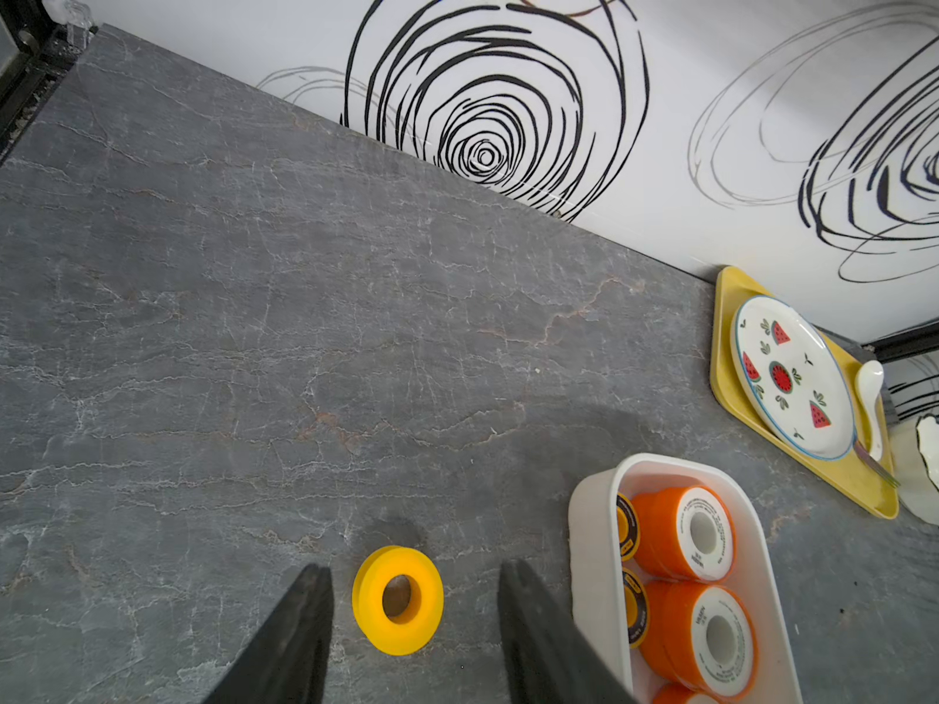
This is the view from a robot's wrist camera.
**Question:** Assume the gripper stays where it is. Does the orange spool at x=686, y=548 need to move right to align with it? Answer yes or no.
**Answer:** no

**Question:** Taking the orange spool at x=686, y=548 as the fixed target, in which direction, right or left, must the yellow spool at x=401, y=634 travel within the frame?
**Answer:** right

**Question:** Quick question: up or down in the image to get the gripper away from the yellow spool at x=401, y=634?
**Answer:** up

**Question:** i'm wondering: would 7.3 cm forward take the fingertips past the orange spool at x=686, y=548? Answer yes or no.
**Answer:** no

